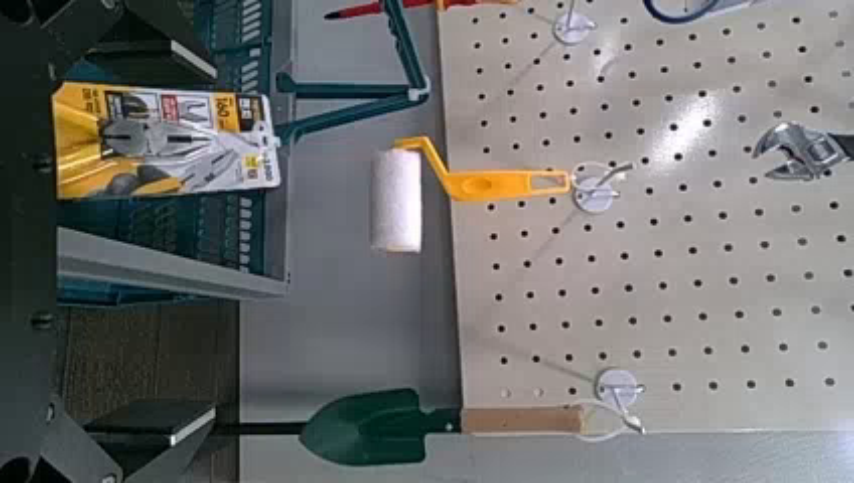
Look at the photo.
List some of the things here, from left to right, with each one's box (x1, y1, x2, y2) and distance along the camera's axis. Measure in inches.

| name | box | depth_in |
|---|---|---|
| packaged pliers | [54, 103, 240, 197] | 10.5 |
| teal plastic basket | [58, 0, 274, 306] | 13.0 |
| yellow paint roller | [371, 137, 572, 254] | 13.3 |
| white pegboard | [439, 0, 854, 433] | 14.7 |
| packaged pliers | [753, 123, 854, 181] | 11.6 |

